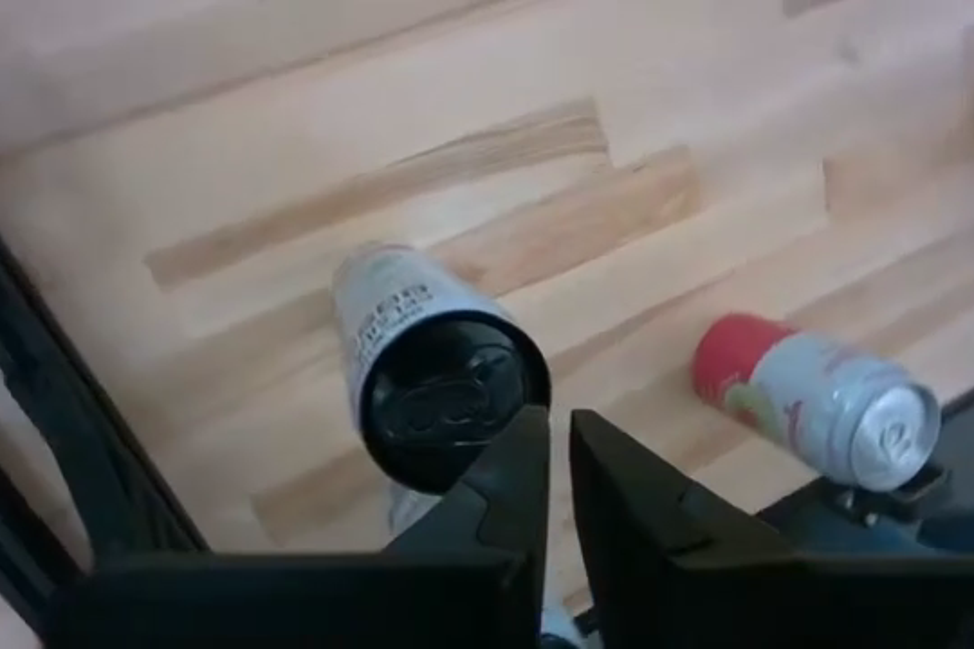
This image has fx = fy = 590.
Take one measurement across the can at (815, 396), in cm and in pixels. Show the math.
Physical size ≈ 6.1 cm
Opposite edges: (793, 453), (836, 342)
Size in the image = √((836 − 793)² + (453 − 342)²) = 119 px
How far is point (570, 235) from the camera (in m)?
0.323
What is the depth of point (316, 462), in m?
0.311
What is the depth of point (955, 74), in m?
0.381
